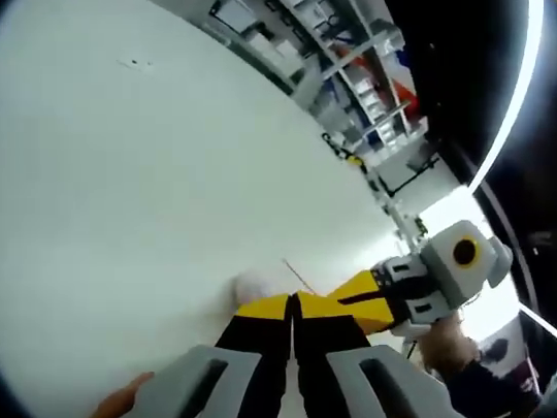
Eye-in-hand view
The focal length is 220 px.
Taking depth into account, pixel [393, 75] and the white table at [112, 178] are 4.32 m apart.
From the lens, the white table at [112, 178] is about 0.16 m away.
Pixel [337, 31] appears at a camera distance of 2.04 m.
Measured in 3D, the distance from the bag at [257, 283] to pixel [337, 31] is 3.07 m.
